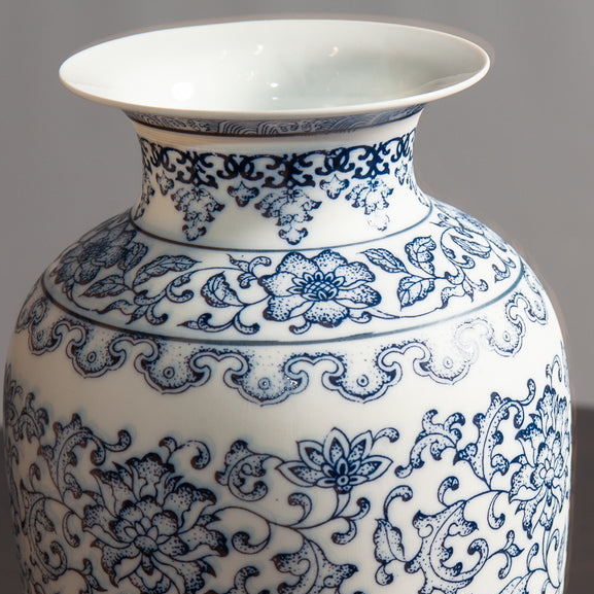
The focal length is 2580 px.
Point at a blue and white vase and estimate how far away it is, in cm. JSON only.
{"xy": [287, 490], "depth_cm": 65.6}
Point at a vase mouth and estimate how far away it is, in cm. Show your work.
Position in the image: (275, 69)
Opposite edges: (61, 75), (489, 63)
Span in pixels = √((489 − 61)² + (75 − 63)²) = 428 px
True span ≈ 12.0 cm
Depth = focal length × true span ÷ span in pixels = 2580 × 12.0 ÷ 428 = 72.3 cm
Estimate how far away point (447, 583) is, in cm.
67.8
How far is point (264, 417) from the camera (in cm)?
65.4
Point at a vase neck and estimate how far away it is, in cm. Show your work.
Position in the image: (279, 187)
Opposite edges: (143, 190), (416, 185)
Span in pixels = √((416 − 143)² + (190 − 185)²) = 273 px
True span ≈ 7.2 cm
Depth = focal length × true span ÷ span in pixels = 2580 × 7.2 ÷ 273 = 68.0 cm
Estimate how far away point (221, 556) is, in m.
0.66
